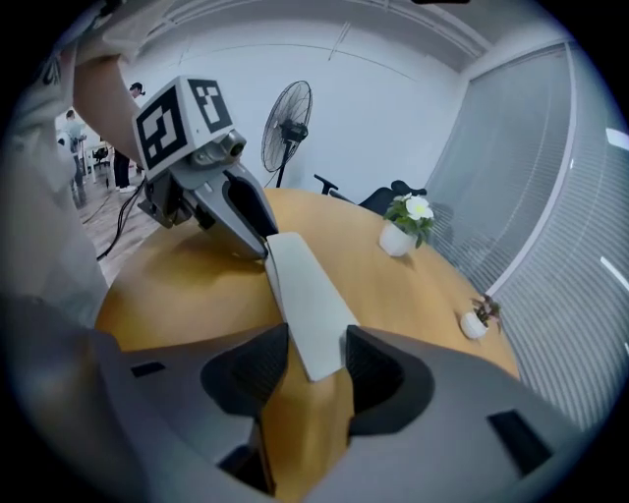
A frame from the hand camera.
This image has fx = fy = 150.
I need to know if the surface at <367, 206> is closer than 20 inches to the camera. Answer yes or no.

no

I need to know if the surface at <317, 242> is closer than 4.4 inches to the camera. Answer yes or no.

no

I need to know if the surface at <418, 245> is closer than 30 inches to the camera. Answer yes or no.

yes

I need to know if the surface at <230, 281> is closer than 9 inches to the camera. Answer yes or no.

yes

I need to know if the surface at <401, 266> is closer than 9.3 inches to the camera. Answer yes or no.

no

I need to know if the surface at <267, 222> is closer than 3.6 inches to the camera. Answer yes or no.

no

